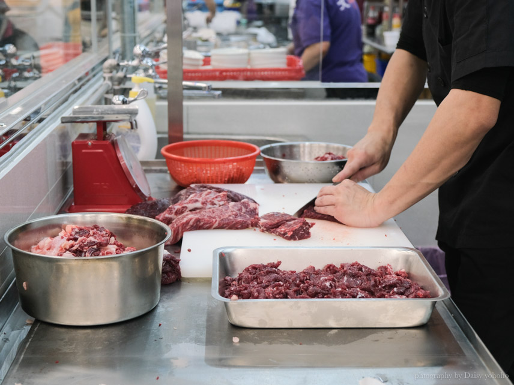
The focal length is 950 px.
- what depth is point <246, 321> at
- It's 171.5cm away.
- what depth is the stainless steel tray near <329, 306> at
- It's 170.2cm away.
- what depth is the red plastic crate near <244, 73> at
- It's 367.7cm away.
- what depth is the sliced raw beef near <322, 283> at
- It's 178.1cm away.
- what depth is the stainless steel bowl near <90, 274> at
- It's 167.1cm away.
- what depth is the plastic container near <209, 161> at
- It's 246.1cm away.
